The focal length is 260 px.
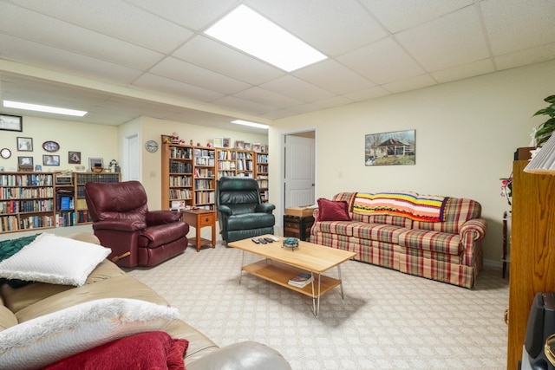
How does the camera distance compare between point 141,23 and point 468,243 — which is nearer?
point 141,23

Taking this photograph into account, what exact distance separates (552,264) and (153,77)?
151 inches

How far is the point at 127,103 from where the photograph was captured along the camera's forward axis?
4.27m

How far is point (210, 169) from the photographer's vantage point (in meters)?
6.26

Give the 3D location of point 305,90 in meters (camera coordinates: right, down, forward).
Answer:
(0.41, -1.37, 3.72)

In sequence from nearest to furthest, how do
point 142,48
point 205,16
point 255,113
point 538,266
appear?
point 538,266 < point 205,16 < point 142,48 < point 255,113

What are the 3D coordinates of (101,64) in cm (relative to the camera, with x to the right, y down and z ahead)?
(-195, -133, 284)

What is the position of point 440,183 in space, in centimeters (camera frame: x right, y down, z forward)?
(224, -2, 352)

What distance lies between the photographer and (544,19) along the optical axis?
2039 mm

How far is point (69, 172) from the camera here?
5504 millimetres

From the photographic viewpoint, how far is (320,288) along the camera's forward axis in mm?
2119

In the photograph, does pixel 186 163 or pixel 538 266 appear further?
pixel 186 163

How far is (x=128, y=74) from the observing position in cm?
314

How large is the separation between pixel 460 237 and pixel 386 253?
2.53ft

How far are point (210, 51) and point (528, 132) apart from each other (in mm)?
3614

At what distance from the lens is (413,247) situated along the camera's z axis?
284 centimetres

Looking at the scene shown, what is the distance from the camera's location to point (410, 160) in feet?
12.3

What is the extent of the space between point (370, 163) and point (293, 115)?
1.93m

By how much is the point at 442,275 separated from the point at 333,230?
1.34 meters

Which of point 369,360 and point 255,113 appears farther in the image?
point 255,113

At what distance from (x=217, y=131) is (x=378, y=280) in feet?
16.8

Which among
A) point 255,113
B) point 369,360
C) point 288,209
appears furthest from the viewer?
point 255,113

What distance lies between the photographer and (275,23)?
83.9 inches
